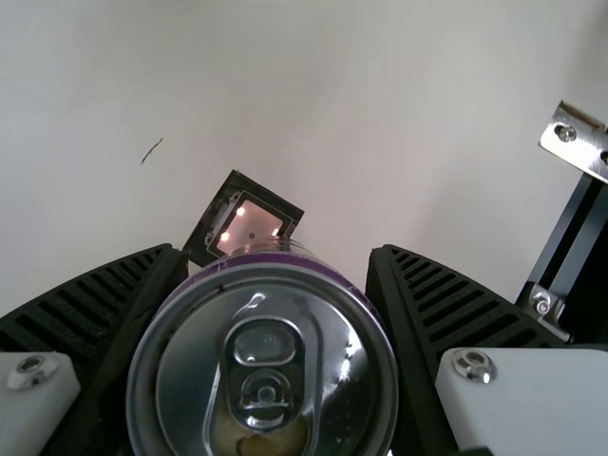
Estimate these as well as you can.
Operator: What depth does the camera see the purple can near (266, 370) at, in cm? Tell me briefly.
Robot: The purple can near (266, 370) sits 8.2 cm from the camera.
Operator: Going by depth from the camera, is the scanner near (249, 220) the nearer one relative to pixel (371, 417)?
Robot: nope
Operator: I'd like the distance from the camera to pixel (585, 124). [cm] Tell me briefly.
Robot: Looking through the camera, pixel (585, 124) is about 27.0 cm away.
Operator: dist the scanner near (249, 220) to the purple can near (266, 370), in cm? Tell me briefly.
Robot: The Euclidean distance from the scanner near (249, 220) to the purple can near (266, 370) measures 18.1 cm.
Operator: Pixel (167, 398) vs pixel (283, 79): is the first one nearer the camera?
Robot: yep
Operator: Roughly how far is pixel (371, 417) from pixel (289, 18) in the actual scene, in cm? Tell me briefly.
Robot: From pixel (371, 417) to pixel (289, 18) it is 26.6 cm.
